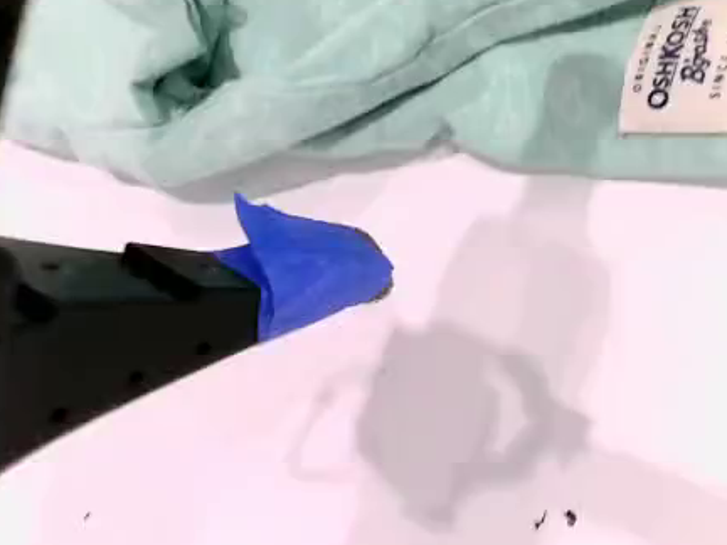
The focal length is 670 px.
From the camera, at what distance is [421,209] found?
15.1 cm

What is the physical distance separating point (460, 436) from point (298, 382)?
0.05 metres

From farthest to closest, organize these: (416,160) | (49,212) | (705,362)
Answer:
(49,212), (416,160), (705,362)

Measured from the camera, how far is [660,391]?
112mm

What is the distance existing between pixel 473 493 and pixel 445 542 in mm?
14

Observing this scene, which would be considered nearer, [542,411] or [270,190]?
[542,411]

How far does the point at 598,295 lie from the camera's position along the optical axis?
0.398ft

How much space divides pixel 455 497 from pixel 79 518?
16.2cm

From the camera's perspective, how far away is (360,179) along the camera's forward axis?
0.537 feet

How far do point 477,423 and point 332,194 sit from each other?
0.226 feet

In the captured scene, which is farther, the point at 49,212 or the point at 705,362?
the point at 49,212

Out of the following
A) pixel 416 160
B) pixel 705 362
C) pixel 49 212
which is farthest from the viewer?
pixel 49 212

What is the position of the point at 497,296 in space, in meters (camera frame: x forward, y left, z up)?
(0.136, -0.028, -0.005)

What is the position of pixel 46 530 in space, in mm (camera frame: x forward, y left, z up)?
(254, 120, -98)

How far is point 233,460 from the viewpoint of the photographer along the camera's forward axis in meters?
0.19

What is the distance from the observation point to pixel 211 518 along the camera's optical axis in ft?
0.63

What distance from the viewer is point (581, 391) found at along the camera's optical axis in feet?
0.40

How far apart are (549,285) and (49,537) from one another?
22.1 cm

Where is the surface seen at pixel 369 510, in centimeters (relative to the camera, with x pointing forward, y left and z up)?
(15.3, -0.1, -5.6)

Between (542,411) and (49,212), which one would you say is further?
(49,212)

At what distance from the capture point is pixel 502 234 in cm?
13.6

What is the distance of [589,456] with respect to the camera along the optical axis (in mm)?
119

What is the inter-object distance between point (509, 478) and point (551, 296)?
0.124 ft
